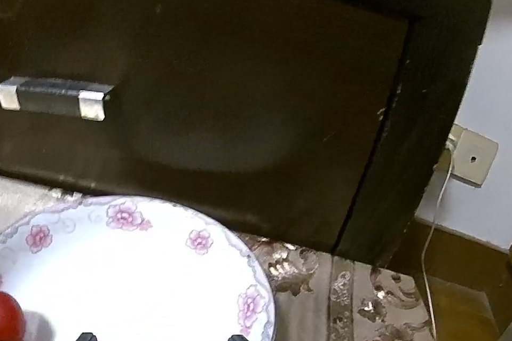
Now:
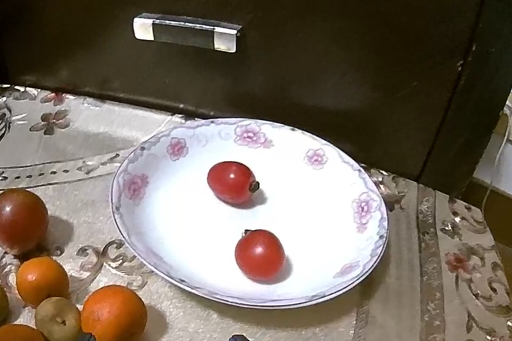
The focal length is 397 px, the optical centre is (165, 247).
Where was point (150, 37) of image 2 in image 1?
[15, 106]
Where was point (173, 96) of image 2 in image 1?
[52, 166]
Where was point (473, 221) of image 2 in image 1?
[401, 294]
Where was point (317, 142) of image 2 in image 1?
[202, 221]
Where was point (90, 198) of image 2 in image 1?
out of view
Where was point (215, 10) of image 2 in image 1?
[86, 69]
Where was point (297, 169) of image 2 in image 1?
[178, 254]
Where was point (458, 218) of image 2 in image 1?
[383, 293]
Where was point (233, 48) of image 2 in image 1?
[100, 115]
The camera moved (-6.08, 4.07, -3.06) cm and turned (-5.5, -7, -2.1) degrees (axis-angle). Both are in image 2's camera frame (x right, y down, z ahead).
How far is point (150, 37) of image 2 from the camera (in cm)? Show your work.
In image 1: (15, 106)
Lens distortion: too large to triangulate
Estimated depth ~ 29.6 cm
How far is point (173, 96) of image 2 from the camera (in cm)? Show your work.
In image 1: (52, 166)
Lens distortion: too large to triangulate
Estimated depth ~ 34.8 cm
